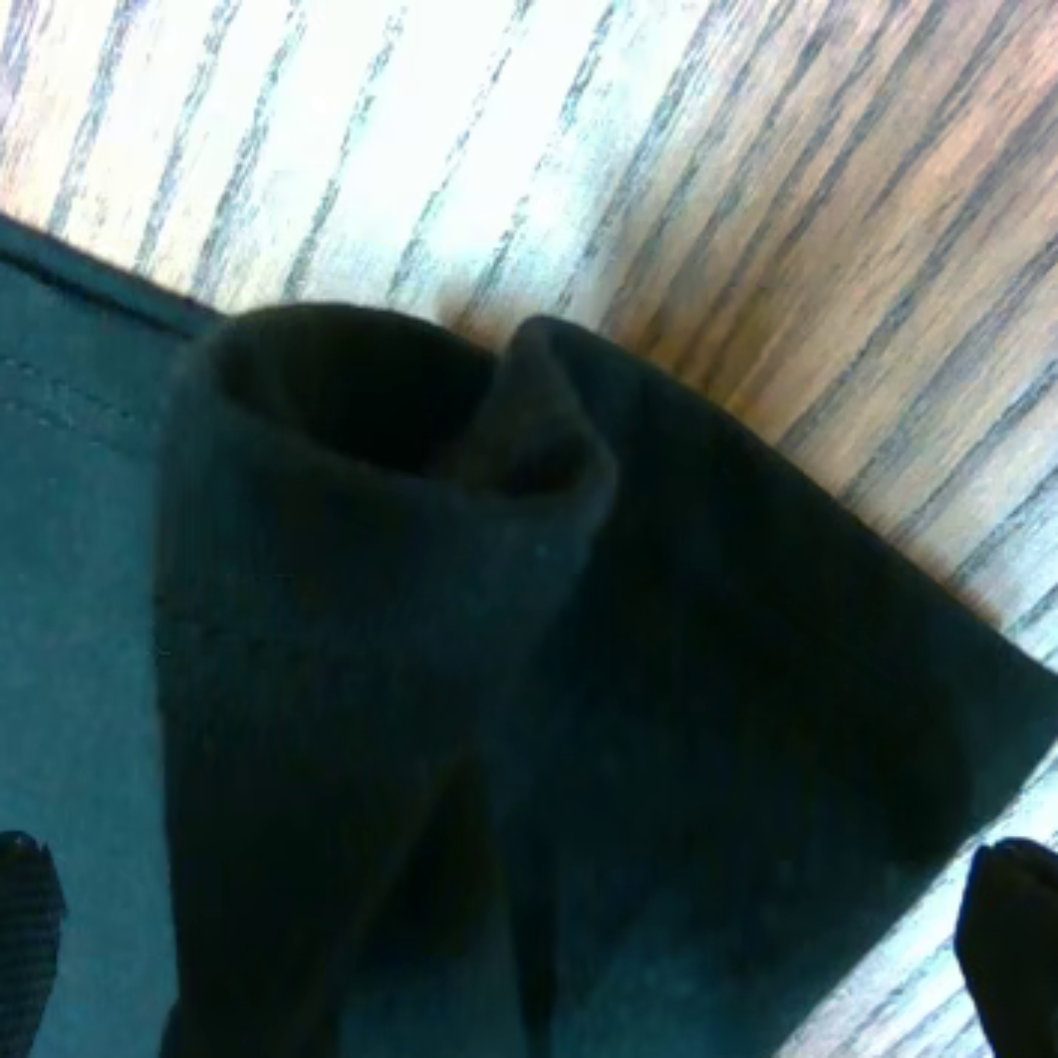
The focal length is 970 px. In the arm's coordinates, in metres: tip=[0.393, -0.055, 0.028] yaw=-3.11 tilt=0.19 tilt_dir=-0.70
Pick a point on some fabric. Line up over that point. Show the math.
Fabric: at (581, 745)
Spot straight below the gripper: (543, 732)
Gap right in the picture ≈ 0.005 m
Gap up in the picture ≈ -0.001 m
Picture right, in the arm's axes = (cos(yaw), sin(yaw)) = (cos(-3.11), sin(-3.11)) = (-1.000, -0.032)
Picture up, in the arm's axes = (-sin(yaw), cos(yaw)) = (0.032, -1.000)
Move = gap right × picture right + gap up × picture up = 0.005 × (-1.000, -0.032) + (-0.001) × (0.032, -1.000) = (-0.005, 0.001) m
Goal = tip + move = (0.393, -0.055) + (-0.005, 0.001) = (0.388, -0.054) m
Length of the move = √((-0.005)² + 0.001²) = 0.005 m
Lined up before moving (within 0.02 m)? 0.005 < 0.02, so yes
